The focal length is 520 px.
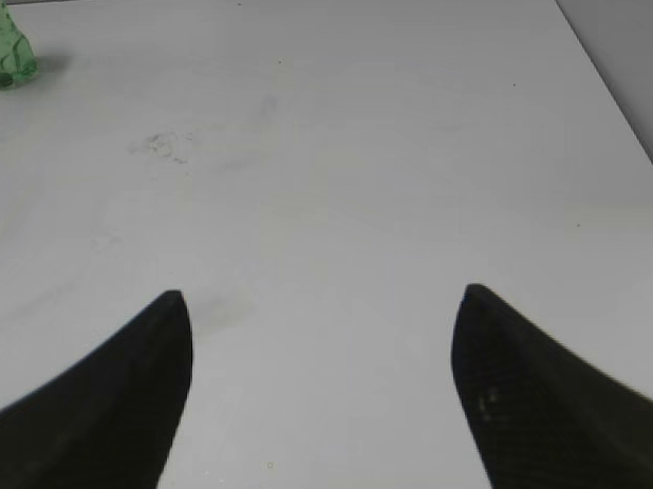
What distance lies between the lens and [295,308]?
36.7cm

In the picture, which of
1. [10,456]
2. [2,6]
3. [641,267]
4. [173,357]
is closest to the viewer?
[10,456]

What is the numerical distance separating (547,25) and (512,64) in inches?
3.23

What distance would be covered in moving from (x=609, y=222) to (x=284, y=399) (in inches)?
10.95

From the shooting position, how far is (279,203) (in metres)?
0.422

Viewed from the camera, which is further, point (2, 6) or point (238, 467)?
point (2, 6)

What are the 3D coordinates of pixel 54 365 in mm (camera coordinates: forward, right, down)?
(348, -179, 80)

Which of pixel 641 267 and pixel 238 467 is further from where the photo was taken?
pixel 641 267

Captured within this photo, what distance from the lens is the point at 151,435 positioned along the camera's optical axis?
0.096 m

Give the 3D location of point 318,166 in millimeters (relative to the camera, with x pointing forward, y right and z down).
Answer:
(444, -7, -68)

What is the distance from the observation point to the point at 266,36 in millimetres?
555

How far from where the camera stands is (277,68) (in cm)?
52.3

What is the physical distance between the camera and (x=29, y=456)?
0.062 m

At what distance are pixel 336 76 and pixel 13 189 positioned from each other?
1.009 feet

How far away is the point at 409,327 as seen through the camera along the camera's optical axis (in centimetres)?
35.6

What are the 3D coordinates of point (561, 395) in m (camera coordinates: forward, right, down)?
(0.079, 0.035, 0.023)

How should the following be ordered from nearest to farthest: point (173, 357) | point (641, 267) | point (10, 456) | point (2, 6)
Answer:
point (10, 456) < point (173, 357) < point (641, 267) < point (2, 6)

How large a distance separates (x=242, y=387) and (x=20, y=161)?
11.66 inches

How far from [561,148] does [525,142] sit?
0.030 m

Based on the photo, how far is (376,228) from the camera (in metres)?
0.404

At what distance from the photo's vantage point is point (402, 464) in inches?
12.12

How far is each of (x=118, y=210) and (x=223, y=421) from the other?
19.8 cm

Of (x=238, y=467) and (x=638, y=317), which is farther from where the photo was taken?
(x=638, y=317)
